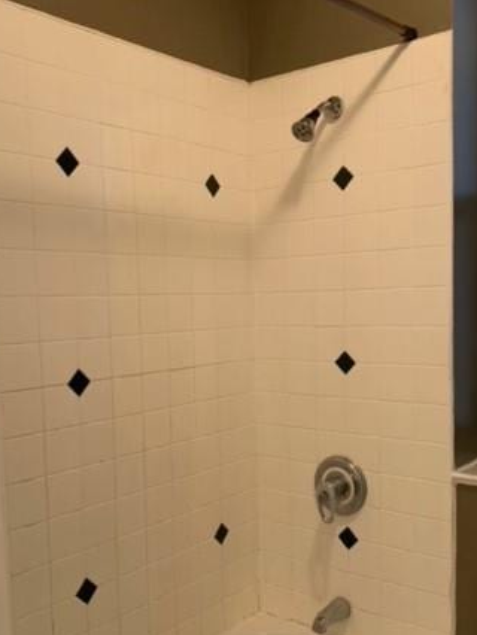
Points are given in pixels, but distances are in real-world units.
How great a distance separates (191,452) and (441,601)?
32.5 inches

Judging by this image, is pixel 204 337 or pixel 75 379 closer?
pixel 75 379

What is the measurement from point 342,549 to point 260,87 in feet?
4.75

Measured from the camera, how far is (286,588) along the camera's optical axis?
89.2 inches

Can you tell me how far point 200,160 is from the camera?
213 centimetres

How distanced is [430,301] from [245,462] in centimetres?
78

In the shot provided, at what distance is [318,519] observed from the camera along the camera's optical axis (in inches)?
86.1

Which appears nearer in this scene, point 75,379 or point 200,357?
point 75,379

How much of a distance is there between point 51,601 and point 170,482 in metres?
0.47

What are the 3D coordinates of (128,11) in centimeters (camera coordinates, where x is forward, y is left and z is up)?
(192, 28, 78)

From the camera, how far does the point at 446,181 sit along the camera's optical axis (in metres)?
1.92

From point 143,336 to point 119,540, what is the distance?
546 mm

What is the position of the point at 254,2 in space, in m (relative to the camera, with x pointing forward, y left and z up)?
(2.31, -0.05, 0.97)

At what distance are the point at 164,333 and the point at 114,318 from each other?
0.62 ft

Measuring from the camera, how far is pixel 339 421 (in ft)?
7.01

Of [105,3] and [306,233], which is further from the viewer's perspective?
[306,233]

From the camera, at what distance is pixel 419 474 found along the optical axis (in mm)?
1981

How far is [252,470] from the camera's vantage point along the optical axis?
2311mm

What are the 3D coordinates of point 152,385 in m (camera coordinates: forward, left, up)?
(1.96, 0.24, -0.19)

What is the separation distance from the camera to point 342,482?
6.88 ft

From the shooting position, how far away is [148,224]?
1.95 meters
